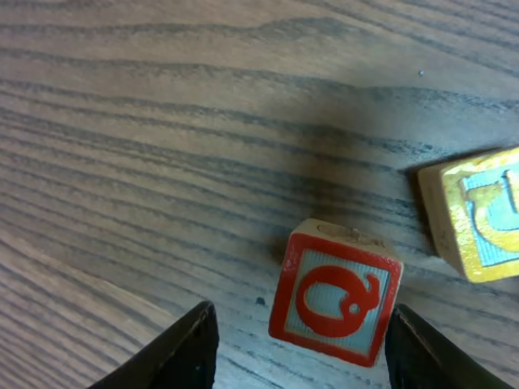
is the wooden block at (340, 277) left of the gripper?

No.

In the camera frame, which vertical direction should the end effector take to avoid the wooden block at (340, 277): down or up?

Down.

